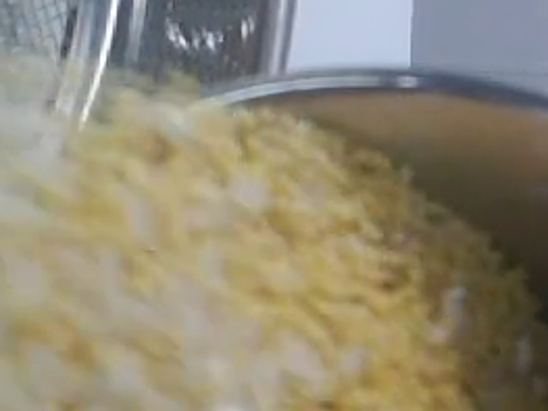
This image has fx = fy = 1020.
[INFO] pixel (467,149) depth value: 11 cm.
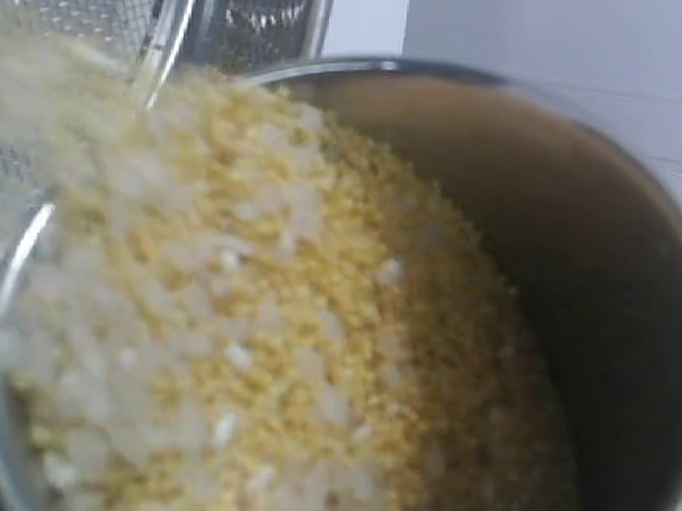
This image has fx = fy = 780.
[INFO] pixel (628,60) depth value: 73 cm.
